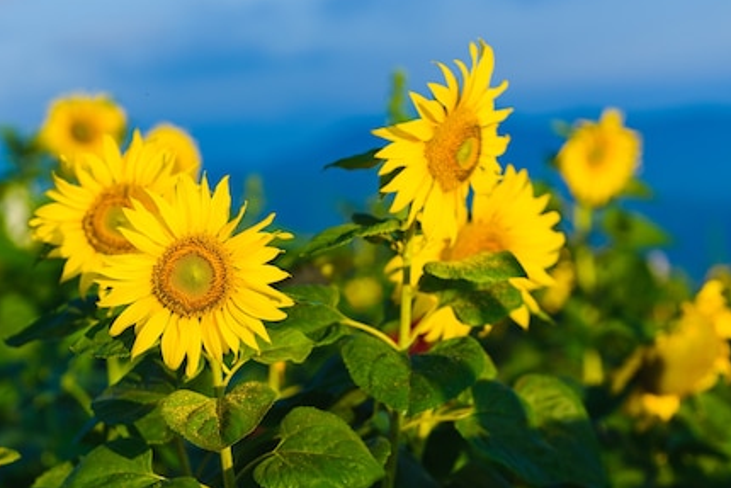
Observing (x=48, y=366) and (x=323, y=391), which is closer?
(x=323, y=391)

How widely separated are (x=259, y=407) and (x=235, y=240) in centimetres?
25

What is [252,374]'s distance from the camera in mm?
2502

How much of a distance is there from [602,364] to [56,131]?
2.22 m

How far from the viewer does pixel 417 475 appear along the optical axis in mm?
2424

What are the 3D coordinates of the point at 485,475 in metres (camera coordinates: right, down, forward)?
(0.21, 0.41, 2.51)

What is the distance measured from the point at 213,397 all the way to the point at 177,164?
0.65m

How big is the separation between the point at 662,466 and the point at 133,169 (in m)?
1.79

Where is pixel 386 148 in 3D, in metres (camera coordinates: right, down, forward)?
(0.03, -0.15, 2.16)

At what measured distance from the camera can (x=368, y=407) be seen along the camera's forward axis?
2.64 meters

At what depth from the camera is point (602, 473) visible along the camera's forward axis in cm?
257

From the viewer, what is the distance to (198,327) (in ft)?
6.70

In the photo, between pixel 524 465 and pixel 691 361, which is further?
pixel 691 361

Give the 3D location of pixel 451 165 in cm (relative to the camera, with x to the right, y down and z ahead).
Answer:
(14, -12, 224)

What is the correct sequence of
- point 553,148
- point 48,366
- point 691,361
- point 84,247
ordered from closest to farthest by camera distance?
point 84,247 < point 691,361 < point 48,366 < point 553,148

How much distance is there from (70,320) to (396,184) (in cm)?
65

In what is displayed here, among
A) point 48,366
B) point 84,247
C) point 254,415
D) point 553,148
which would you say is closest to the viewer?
point 254,415

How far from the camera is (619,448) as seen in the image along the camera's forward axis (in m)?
3.75

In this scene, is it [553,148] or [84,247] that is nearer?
[84,247]

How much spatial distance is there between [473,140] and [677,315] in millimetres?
1479

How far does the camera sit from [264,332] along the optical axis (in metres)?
2.03

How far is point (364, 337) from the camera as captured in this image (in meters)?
2.24

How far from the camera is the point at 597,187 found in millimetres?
4919
